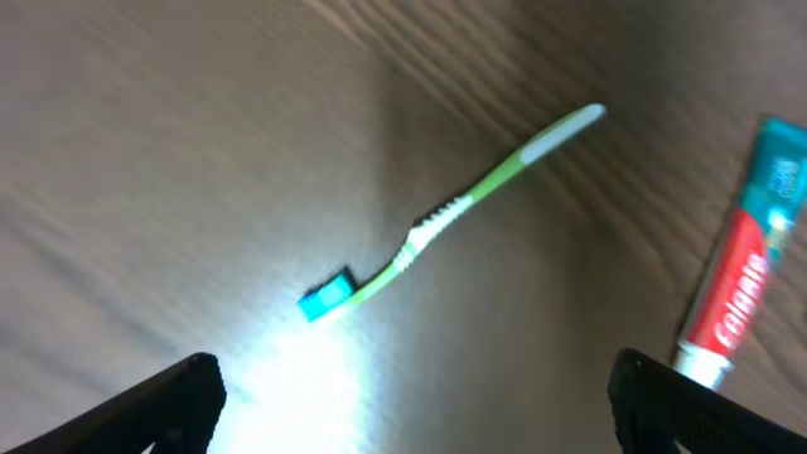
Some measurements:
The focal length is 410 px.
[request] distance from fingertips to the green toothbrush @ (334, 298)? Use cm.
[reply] roughly 12.4 cm
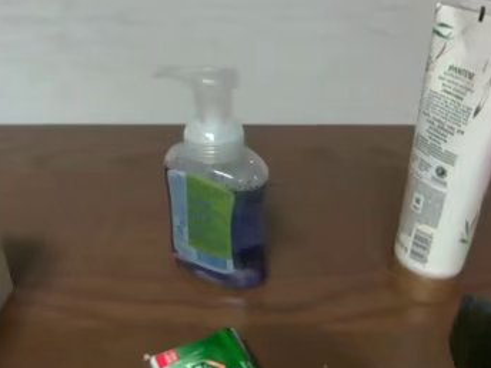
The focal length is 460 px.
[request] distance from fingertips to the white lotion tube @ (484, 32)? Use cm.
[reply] roughly 24.1 cm
